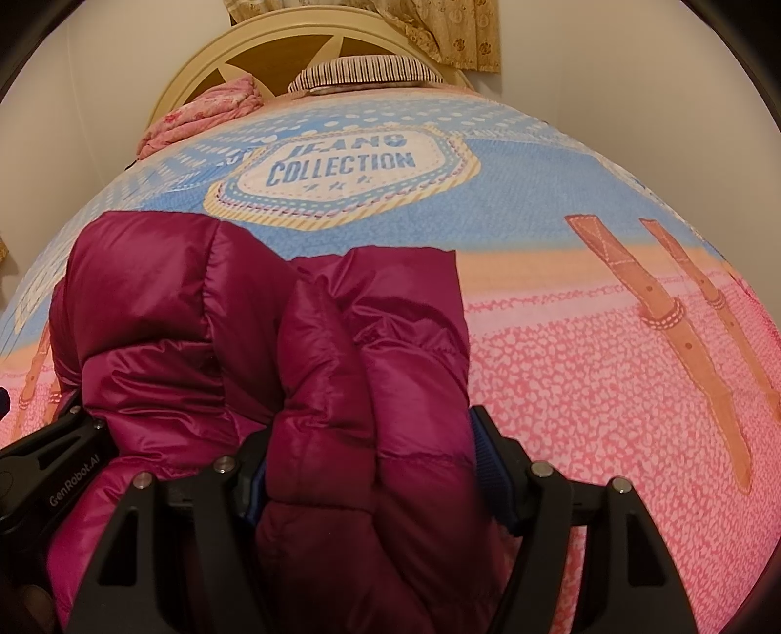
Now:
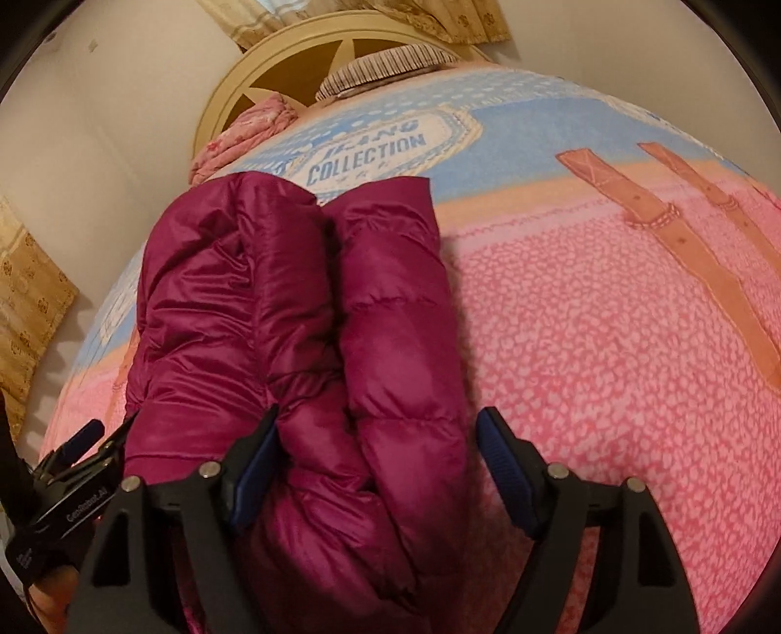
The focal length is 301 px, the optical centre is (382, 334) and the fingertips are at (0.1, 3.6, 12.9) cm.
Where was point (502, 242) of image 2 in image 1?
[524, 326]
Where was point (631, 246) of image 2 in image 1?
[649, 350]
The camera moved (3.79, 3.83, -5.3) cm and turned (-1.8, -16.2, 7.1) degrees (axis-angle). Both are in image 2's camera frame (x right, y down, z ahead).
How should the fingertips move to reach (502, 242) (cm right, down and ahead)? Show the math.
Match in image 1: (524, 326)
Lens distortion: small
With the camera's turn undone = (524, 326) rotated by (1.8, 16.2, -7.1) degrees = (645, 287)
Disparity in x = 645 - 502 = 143 px
Pixels from centre = 645 - 382 = 263 px
Depth = (focal length · move right - pixels from centre · move ahead) / disparity = (301 · 3.79 - 263 · (-5.3)) / 143 = (1140.79 - (-1393.9)) / 143 = 2534.69 / 143 = 17.7 cm
Right of the camera ≈ 7.8 cm
Down from the camera ≈ -6.0 cm
From the fingertips = (right, down, depth) - fingertips = (7.8, -6.0, 17.7) - (0.1, 3.6, 12.9) = (7.7, -9.6, 4.8) cm
If I closed now, would that point be between the fingertips? no
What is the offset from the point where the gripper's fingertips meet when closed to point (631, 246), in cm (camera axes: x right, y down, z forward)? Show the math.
Match in image 1: (649, 350)
Lens distortion: too large to triangulate
Depth by eye ≈ 13.2 cm
Right of the camera ≈ 15.4 cm
Down from the camera ≈ -5.5 cm
From the fingertips = (right, down, depth) - fingertips = (15.4, -5.5, 13.2) - (0.1, 3.6, 12.9) = (15.3, -9.1, 0.3) cm
If I closed now, would that point be between the fingertips? no
